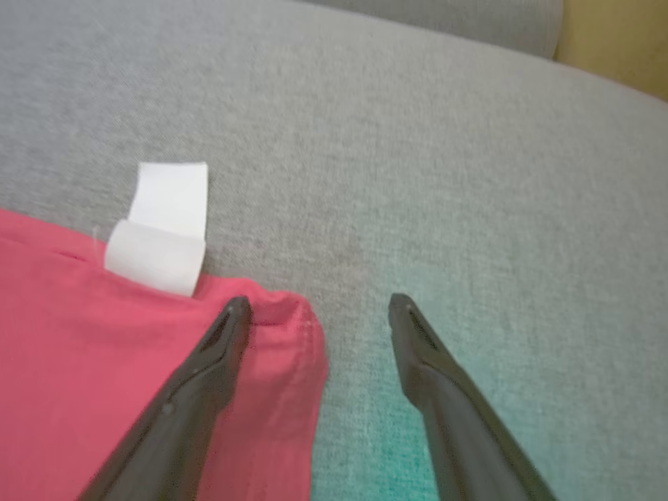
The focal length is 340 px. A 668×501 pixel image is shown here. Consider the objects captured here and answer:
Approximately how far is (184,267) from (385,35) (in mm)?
188

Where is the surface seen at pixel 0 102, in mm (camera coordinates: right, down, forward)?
(-137, -62, 132)

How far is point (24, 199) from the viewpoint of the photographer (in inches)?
4.49

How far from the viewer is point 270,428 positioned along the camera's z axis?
93 mm

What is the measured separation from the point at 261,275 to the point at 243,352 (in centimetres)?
3.1

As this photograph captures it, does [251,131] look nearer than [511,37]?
Yes

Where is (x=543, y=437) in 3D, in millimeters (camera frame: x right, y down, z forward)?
(71, 64, 115)

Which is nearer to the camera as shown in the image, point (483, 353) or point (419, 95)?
point (483, 353)

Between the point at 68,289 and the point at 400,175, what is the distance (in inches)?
5.09

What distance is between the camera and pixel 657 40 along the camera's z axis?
0.997 feet

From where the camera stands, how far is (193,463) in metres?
0.062

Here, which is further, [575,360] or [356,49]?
[356,49]

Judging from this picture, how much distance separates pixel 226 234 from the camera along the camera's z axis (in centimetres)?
12.3

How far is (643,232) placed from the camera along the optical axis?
169 mm

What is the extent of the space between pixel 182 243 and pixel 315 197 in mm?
55

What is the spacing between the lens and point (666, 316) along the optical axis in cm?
14.9

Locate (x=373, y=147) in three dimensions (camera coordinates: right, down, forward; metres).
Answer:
(0.017, -0.045, 0.157)

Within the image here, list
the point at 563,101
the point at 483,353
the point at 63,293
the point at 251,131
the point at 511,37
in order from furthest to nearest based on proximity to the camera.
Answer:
the point at 511,37
the point at 563,101
the point at 251,131
the point at 483,353
the point at 63,293

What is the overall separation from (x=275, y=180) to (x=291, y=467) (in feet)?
0.333

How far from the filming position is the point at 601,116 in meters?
0.213

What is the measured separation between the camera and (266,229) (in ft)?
0.418

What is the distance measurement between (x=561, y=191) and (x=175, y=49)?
19.7 centimetres

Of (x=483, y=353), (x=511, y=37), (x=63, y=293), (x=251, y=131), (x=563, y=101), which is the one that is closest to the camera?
(x=63, y=293)
